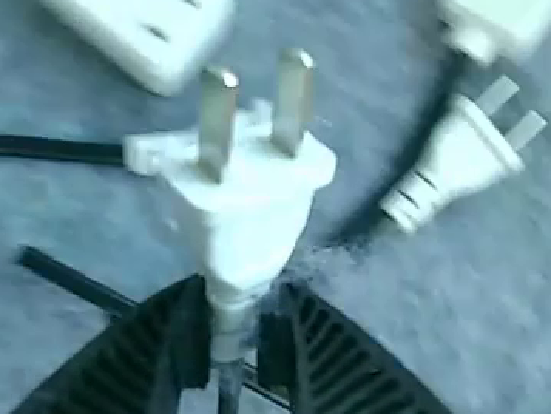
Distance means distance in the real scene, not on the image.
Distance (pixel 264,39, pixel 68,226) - 74 millimeters
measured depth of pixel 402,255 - 195 millimeters
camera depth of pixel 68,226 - 182 millimeters
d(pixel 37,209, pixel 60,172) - 11 millimeters
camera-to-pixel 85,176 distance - 184 millimeters
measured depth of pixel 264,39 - 195 millimeters
